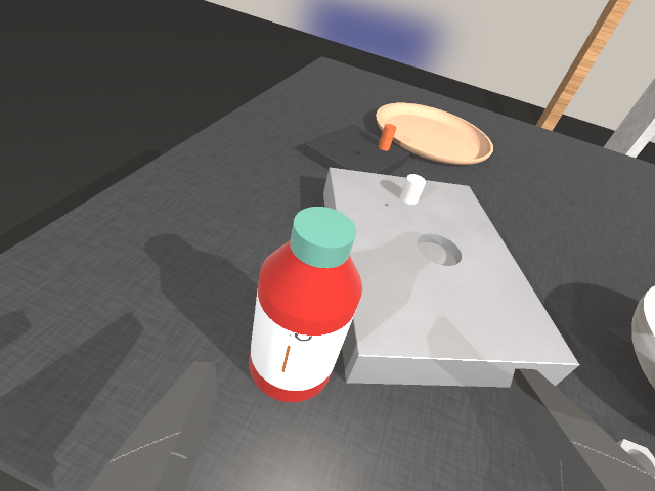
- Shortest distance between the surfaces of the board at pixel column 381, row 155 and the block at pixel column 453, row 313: 0.016 m
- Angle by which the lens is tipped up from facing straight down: 49°
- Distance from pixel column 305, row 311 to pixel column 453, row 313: 0.139 m
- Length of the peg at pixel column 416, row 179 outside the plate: 0.022 m
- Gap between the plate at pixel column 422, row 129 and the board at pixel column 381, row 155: 0.014 m
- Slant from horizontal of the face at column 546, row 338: 0°
